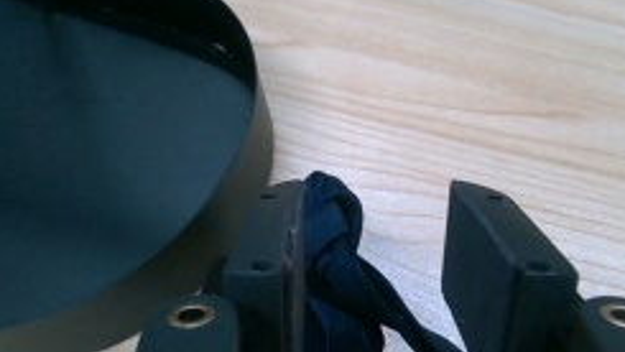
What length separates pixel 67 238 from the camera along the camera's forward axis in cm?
18.8

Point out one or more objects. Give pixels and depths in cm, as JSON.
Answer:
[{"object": "dark blue knotted cloth", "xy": [340, 325], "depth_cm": 10.2}]

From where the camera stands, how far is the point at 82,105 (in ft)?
0.739

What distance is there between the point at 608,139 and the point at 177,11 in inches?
6.85

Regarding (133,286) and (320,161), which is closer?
(133,286)

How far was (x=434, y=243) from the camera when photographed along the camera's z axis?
0.173 meters

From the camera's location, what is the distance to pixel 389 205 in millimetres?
183

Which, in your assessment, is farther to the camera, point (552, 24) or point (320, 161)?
point (552, 24)

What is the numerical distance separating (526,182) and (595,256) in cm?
3.2

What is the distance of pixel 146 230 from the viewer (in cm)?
18.6

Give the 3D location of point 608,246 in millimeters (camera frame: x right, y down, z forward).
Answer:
(91, 22, 165)

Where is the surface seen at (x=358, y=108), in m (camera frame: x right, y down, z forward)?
(0.018, -0.025, 0.211)

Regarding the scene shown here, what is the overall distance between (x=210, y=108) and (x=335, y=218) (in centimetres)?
11.5

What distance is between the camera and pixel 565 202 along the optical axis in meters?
0.176

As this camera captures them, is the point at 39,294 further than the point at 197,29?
No

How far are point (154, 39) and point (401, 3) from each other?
0.108 meters

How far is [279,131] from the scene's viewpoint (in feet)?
0.684

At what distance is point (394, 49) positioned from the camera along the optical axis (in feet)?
0.745
